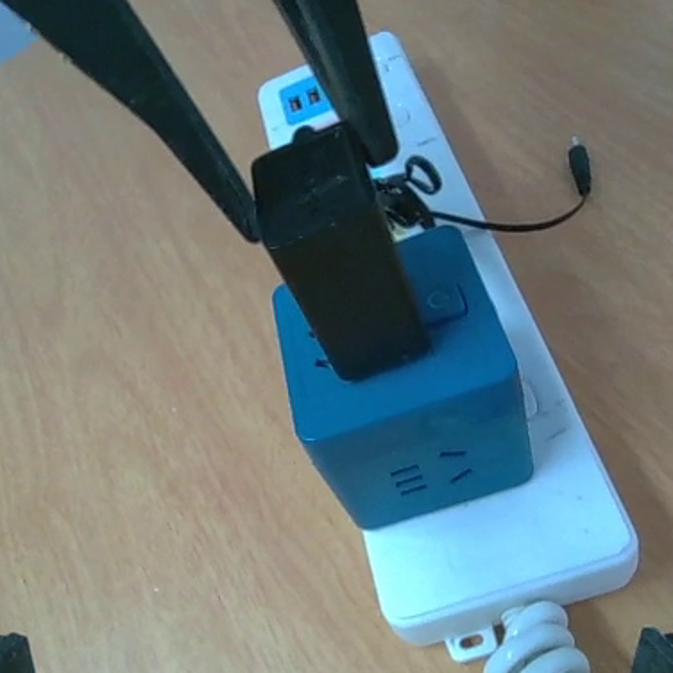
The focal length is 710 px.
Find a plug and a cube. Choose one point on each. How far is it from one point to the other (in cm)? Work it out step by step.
Plug: pixel (340, 260), depth: about 15.1 cm
Cube: pixel (412, 412), depth: about 17.6 cm
Gap in the image plane: about 3.7 cm
Depth gap = 17.6 - 15.1 = 2.5 cm
Total distance = sqrt(gap in the image plane^2 + depth gap^2) = sqrt(3.7^2 + 2.5^2) = 4.5 cm
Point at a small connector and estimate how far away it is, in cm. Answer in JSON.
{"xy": [573, 165], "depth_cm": 31.3}
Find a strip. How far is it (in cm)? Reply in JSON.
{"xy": [555, 539], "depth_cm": 20.8}
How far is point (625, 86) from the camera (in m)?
0.33
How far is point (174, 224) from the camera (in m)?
0.39
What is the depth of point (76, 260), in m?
0.40
